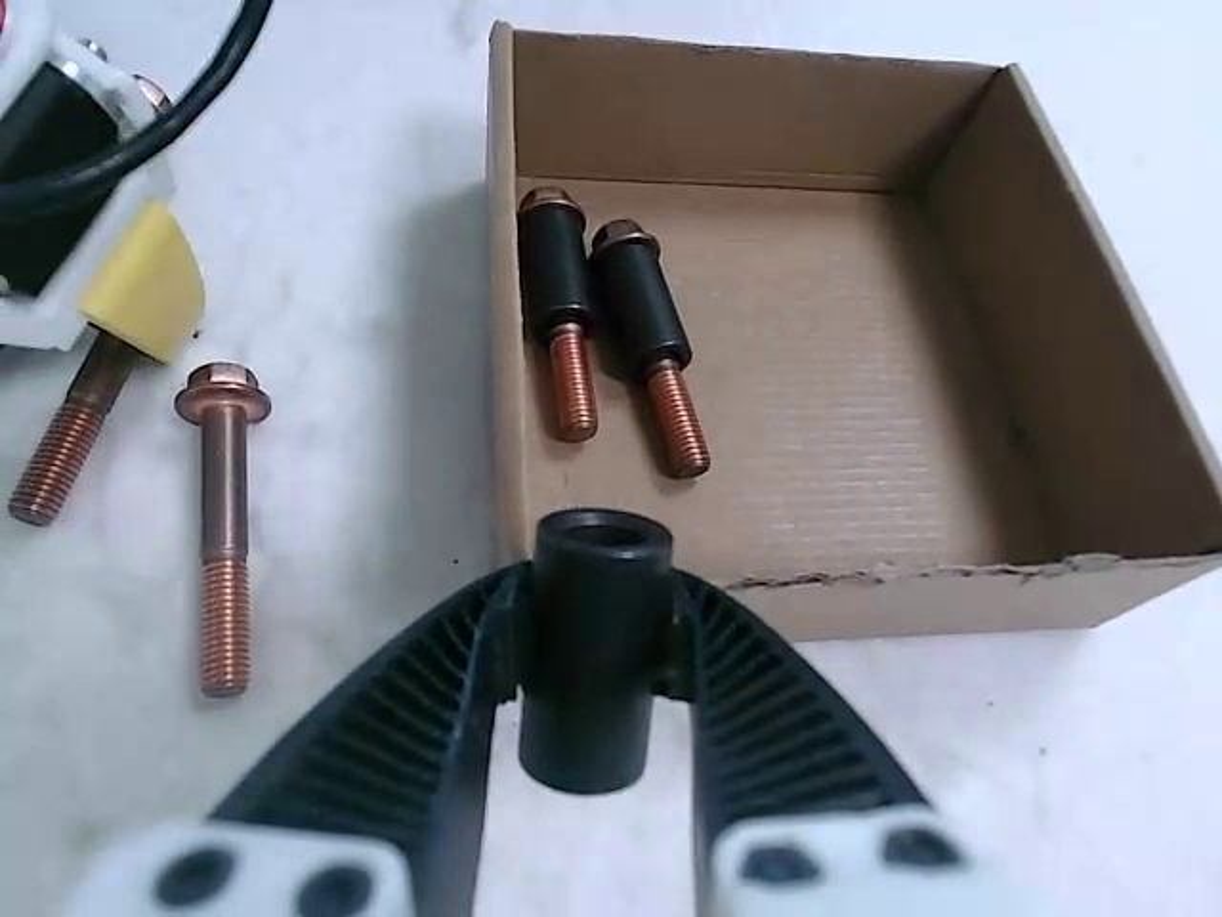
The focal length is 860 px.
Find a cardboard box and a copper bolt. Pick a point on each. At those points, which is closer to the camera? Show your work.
Cardboard box: pixel (957, 440), depth ≈ 23.7 cm
Copper bolt: pixel (58, 463), depth ≈ 19.0 cm
Compare the depths: 19.0 < 23.7
Closer to the camera: copper bolt
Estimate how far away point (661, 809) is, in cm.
17.9
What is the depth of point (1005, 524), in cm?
22.5
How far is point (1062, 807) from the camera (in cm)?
19.2
